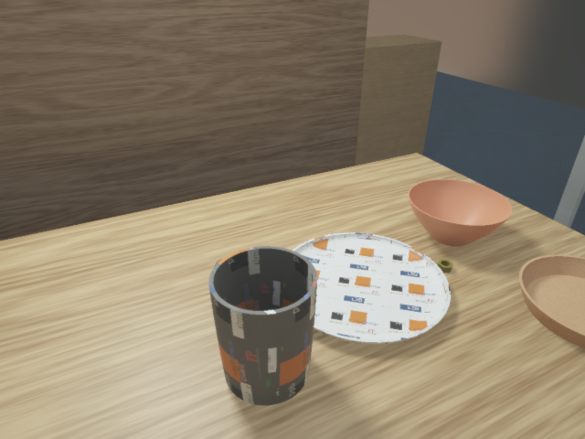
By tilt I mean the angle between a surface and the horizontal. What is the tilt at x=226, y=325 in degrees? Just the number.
89
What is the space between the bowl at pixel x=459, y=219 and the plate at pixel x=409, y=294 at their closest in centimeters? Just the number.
3.3
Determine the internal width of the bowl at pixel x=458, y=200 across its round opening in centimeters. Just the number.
12.3
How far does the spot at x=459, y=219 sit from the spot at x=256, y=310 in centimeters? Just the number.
34.2
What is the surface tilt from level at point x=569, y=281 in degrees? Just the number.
0
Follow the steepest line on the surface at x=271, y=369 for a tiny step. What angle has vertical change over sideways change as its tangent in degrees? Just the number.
87
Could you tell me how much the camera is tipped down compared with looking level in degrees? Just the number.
31
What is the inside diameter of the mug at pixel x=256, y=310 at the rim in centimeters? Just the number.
7.7
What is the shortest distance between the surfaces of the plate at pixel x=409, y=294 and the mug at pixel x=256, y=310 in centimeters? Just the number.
1.8
